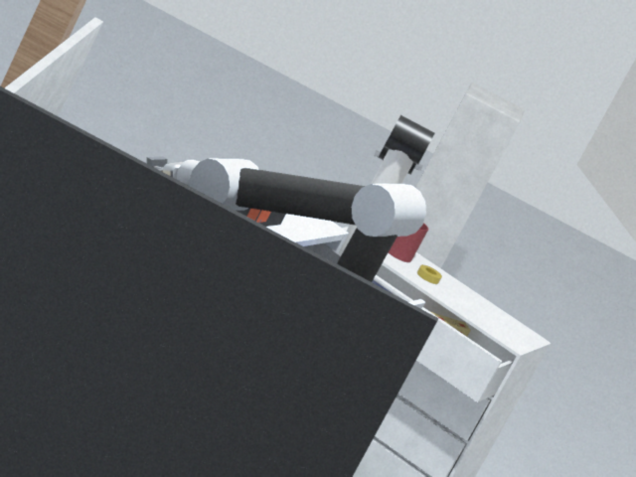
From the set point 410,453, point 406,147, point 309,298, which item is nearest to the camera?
point 309,298

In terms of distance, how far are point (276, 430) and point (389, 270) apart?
70.12 inches

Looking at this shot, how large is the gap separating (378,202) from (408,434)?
178.6 cm

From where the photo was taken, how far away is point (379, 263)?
15.456ft

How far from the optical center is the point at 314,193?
471.1cm

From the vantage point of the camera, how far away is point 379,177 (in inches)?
212.40

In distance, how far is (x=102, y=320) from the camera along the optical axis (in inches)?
185.41

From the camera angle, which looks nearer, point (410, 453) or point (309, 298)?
point (309, 298)

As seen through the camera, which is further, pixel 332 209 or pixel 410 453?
pixel 410 453

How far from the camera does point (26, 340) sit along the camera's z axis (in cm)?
474.6

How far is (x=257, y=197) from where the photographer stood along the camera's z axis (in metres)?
4.751

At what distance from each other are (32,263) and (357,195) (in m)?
0.616

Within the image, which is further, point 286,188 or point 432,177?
point 432,177

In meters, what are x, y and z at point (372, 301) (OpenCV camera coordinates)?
(0.098, 0.115, 4.613)

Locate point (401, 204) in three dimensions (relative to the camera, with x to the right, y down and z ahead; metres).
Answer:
(0.154, -0.063, 4.649)

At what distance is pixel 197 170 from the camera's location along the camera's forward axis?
188.32 inches

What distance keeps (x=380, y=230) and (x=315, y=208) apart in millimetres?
142

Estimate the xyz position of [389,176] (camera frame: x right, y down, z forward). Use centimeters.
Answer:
(15.1, -13.2, 538.3)

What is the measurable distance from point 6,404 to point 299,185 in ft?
2.277

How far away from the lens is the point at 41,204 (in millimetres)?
4666

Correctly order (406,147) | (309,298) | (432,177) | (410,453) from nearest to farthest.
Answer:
1. (309,298)
2. (406,147)
3. (410,453)
4. (432,177)

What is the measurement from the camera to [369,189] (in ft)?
15.288

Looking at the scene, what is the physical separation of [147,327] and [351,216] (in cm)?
43.0
